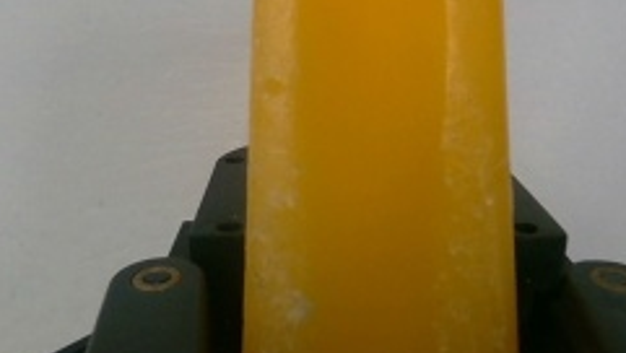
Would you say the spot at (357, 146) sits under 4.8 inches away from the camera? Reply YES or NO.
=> YES
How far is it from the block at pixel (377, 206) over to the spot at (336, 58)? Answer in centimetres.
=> Close to 2.1 centimetres.
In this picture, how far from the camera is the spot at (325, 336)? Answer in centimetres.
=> The spot at (325, 336) sits about 6.9 centimetres away.
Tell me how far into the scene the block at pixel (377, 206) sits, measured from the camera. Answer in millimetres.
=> Maybe 72 millimetres.
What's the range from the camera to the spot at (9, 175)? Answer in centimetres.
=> 13.0 centimetres or so.
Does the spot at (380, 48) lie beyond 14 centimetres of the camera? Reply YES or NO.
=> NO
